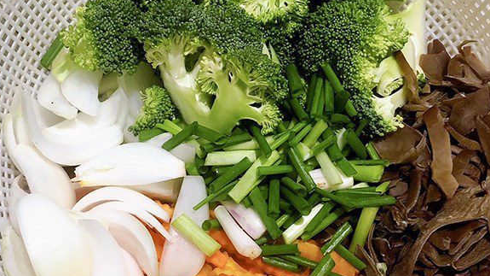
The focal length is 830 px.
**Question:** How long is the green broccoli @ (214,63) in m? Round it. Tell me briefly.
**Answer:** It's 0.08 m long.

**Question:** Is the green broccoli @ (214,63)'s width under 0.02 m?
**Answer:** No

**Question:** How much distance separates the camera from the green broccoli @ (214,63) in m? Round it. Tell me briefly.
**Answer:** 0.36 m or so.

